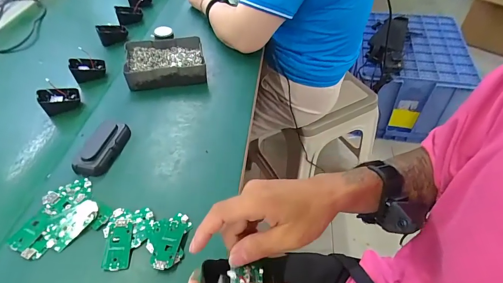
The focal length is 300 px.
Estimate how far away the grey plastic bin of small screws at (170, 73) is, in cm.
64.5
